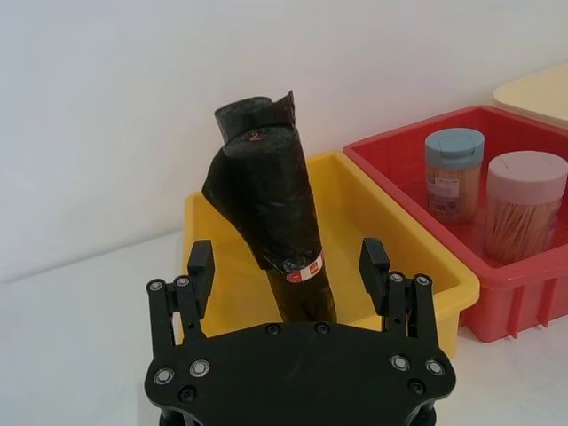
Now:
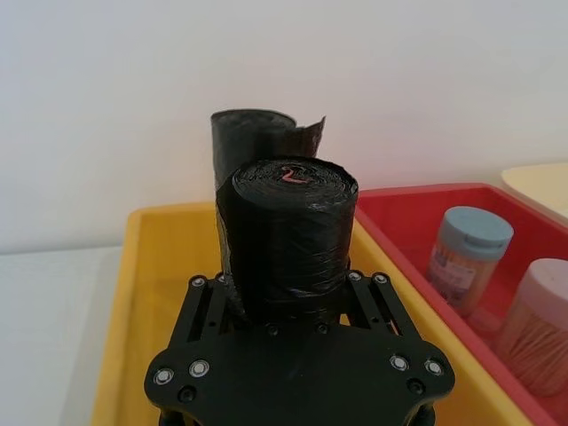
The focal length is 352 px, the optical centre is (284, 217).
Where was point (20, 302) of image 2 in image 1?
[129, 277]
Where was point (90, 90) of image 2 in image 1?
[137, 117]
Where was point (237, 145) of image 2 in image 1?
[233, 127]
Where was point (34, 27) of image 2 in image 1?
[92, 85]
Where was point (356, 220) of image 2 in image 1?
[353, 163]
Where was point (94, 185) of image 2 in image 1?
[157, 186]
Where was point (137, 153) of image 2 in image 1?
[180, 154]
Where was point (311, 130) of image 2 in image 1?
[281, 104]
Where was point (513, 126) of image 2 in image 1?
[502, 43]
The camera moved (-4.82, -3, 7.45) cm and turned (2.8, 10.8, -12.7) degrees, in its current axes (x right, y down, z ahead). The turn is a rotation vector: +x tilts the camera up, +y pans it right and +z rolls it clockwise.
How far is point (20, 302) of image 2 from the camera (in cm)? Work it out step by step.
Match in image 1: (129, 277)
Lens distortion: small
Without the rotation = (129, 277) rotated by (-2.8, -10.8, 12.7) degrees = (27, 255)
Disparity in y = 255 − 302 = -47 px
Pixels from centre = 255 − 217 = 38 px
Depth = (focal length × move down − pixels from centre × move ahead) ÷ disparity = (352 × (-3) − 38 × 7.45) ÷ (-47) = (-1056 − 283.1) ÷ (-47) = -1339.1 ÷ (-47) = 28.5 cm
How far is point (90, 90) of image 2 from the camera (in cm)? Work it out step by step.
Match in image 1: (137, 117)
Lens distortion: small
Without the rotation = (137, 117) rotated by (-2.8, -10.8, 12.7) degrees = (82, 87)
Disparity in x = 82 − 90 = -8 px, too small to triangulate
Depth ≈ 27.9 cm
